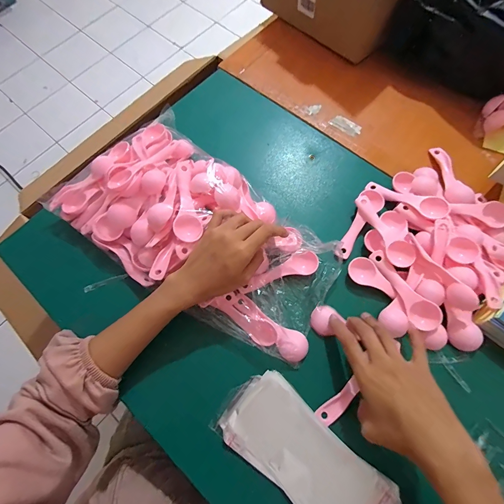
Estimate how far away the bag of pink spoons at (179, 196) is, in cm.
38.0
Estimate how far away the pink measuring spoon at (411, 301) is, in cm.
36.1
